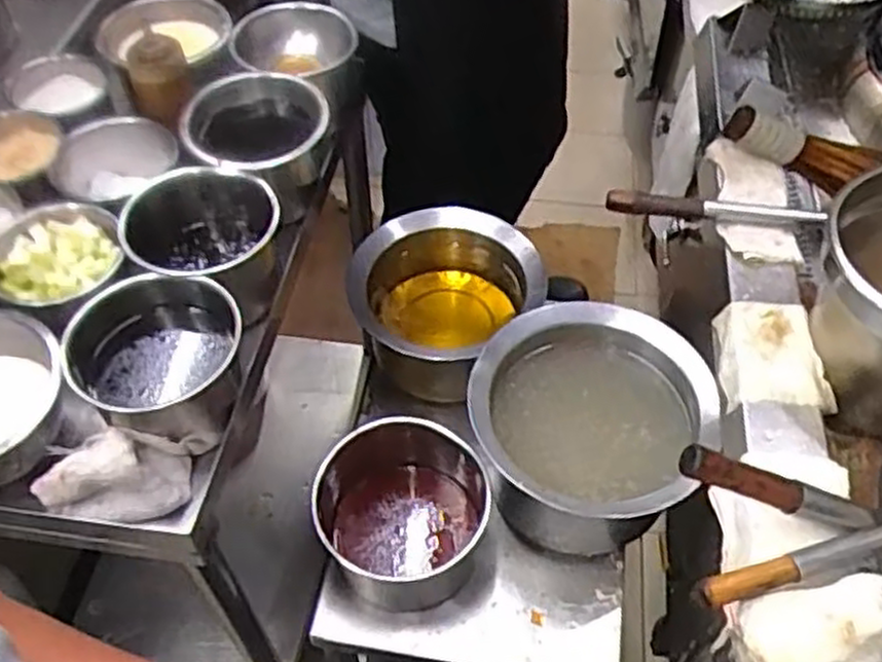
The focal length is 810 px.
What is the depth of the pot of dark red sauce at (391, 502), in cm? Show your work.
Opposite edges: (401, 416), (401, 612)
True span: about 24.1 cm
Span in the image = 612 - 416 = 196 px
Distance = focal length * true span / span in the image = 810 * 24.1 / 196 = 99.6 cm
